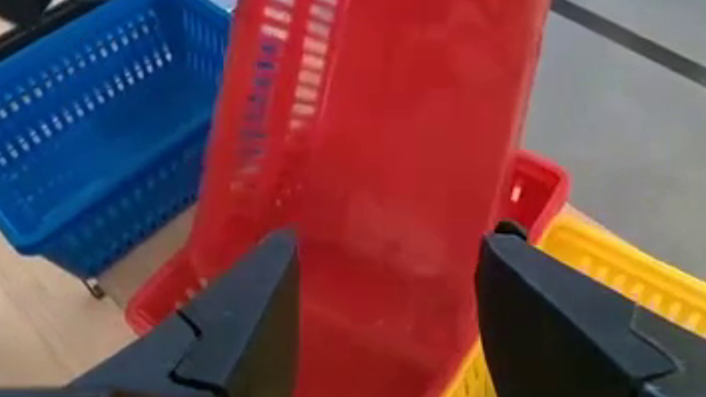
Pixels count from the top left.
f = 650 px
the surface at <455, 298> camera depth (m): 0.297
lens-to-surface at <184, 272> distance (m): 0.313
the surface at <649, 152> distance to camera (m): 1.609
